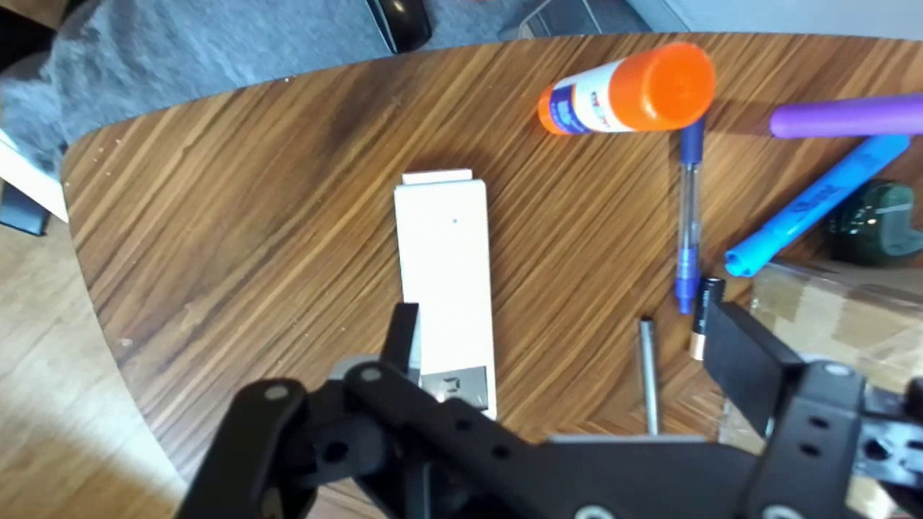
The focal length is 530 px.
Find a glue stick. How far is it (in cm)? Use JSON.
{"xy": [645, 92], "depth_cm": 17.4}
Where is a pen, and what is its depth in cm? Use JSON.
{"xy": [694, 164], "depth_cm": 28.3}
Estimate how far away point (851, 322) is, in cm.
24.5
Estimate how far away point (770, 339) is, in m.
0.13
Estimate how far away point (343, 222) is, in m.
0.26
